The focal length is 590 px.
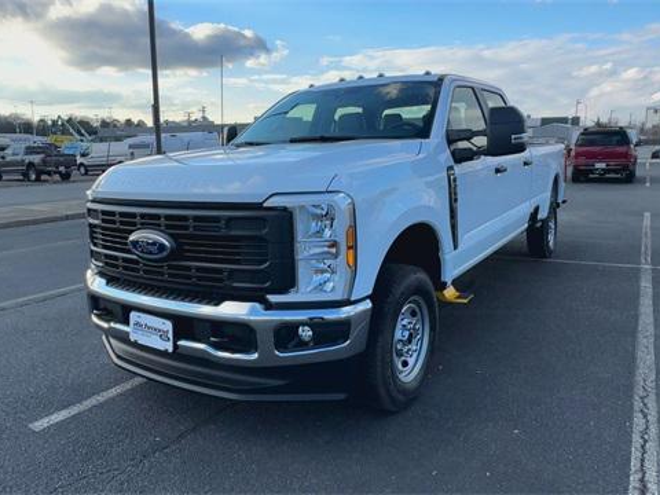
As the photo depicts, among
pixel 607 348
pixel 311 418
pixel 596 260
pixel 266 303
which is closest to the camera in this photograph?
pixel 266 303

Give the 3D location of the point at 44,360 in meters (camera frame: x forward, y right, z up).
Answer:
(4.48, -2.17, -0.86)

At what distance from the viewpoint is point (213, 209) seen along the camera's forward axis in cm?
298

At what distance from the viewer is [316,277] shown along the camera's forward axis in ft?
9.55

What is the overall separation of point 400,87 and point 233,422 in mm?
2870

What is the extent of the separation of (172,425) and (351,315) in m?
1.34

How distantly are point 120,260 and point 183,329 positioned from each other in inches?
28.0

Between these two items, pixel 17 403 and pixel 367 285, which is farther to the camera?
pixel 17 403

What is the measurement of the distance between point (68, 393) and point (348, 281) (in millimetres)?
2213

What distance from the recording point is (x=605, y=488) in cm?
279

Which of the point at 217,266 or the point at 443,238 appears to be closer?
the point at 217,266

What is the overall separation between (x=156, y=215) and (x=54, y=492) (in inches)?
57.2

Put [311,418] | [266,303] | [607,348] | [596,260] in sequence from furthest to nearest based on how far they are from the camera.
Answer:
[596,260] > [607,348] > [311,418] > [266,303]

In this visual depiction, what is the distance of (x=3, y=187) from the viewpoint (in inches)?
1036

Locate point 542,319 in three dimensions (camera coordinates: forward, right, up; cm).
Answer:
(537, 192, -65)

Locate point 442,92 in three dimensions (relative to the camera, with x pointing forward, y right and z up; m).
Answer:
(4.53, 0.85, 1.18)

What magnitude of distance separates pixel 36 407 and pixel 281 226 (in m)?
2.15

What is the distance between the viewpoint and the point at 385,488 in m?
2.81

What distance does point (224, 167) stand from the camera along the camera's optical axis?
3123 mm

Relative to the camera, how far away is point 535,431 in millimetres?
3317

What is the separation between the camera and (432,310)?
12.4ft

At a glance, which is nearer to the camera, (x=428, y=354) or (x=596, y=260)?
(x=428, y=354)

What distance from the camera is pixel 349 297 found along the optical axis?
297 centimetres
